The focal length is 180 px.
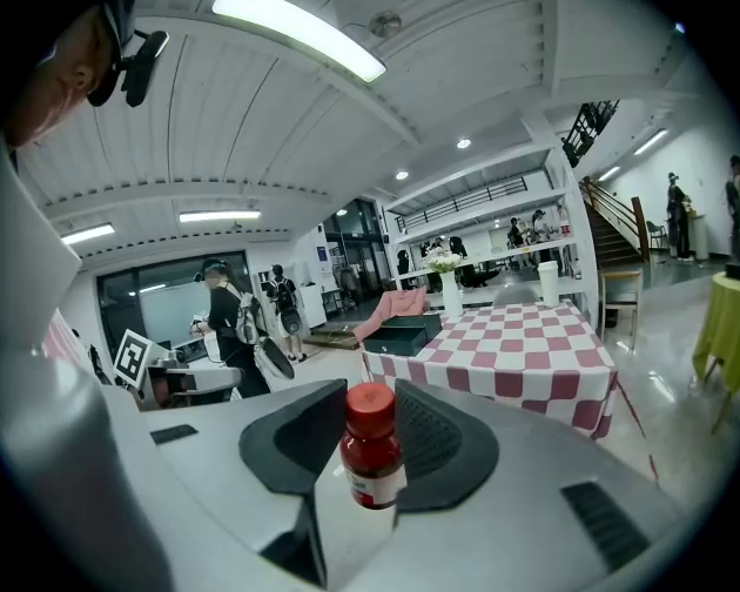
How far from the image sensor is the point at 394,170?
240.7 centimetres

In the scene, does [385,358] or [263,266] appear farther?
[263,266]

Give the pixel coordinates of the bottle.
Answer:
(372,449)

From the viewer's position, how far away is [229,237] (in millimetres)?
3389

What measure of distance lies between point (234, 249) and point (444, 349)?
4.76 m

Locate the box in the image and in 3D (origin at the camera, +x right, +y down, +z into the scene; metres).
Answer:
[404, 336], at (0.149, 0.175, 0.747)

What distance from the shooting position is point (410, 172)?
6330 mm

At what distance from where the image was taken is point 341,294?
18.360 ft

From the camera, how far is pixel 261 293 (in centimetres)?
379.1

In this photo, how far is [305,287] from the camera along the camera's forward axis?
4.30 m

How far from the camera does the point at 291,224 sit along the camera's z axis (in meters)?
4.13

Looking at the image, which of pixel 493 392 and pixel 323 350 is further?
pixel 323 350

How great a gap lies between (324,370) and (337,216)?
563.5 centimetres

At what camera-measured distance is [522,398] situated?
0.32 m

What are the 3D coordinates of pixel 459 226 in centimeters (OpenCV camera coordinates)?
(103.7, -80.5, 183.6)

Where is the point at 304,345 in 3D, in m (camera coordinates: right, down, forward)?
(-1.501, 1.154, 3.878)

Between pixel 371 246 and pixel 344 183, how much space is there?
169.30 inches

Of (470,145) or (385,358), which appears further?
(470,145)

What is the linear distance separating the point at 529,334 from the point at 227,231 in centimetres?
495.8
